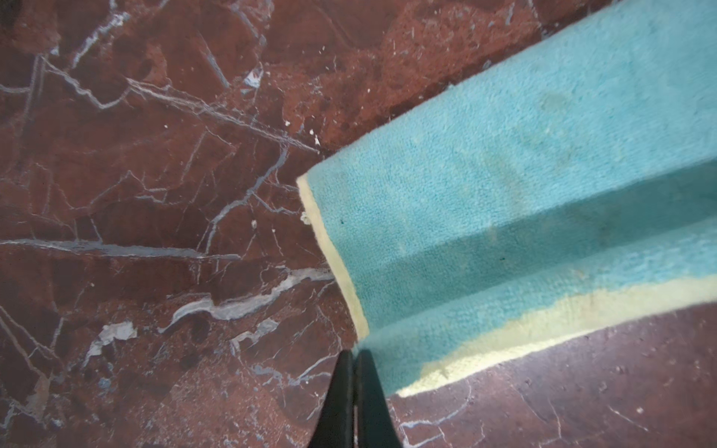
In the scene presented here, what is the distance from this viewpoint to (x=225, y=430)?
15.9 cm

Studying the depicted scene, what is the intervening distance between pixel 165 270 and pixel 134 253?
0.03 metres

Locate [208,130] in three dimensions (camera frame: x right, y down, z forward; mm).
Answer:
(-91, -53, 155)

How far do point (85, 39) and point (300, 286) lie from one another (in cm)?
21.5

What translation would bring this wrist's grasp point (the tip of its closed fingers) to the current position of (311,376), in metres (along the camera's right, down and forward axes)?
(-0.026, 0.033, 0.053)

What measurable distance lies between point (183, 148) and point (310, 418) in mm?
173

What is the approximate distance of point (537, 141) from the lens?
0.11 meters

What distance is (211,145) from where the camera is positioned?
155 mm

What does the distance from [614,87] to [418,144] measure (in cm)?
8.0

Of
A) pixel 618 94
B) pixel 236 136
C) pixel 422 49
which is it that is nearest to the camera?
pixel 618 94

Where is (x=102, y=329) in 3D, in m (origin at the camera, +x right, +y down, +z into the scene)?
(-0.178, 0.069, 0.176)

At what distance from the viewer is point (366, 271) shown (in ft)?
0.41

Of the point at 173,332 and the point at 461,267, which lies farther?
the point at 173,332

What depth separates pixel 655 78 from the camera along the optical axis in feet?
0.33

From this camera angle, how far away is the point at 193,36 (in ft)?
0.51

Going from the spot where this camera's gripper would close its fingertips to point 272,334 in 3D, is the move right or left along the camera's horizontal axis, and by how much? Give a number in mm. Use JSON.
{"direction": "left", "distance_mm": 50}

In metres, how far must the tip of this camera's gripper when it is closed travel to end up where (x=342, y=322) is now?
0.05

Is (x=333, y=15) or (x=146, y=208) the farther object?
(x=146, y=208)

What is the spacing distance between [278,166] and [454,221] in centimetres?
10.1

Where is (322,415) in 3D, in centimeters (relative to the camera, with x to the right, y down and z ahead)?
(-0.9, 4.7, 6.5)

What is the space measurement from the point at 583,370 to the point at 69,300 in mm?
322

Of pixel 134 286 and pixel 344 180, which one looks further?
pixel 134 286

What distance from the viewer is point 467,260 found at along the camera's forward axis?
0.12 metres

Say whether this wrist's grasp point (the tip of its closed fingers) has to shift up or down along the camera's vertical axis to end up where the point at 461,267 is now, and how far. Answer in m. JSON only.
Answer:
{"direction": "up", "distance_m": 0.032}

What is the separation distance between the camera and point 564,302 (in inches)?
3.58

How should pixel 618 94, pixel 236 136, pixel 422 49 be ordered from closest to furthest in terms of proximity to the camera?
pixel 618 94
pixel 422 49
pixel 236 136

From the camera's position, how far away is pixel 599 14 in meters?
0.11
